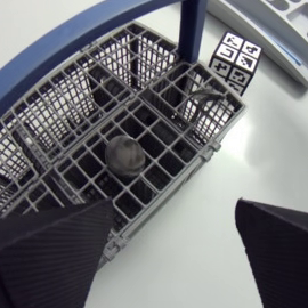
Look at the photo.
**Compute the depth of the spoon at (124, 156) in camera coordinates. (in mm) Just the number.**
171

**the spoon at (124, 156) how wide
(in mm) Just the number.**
28

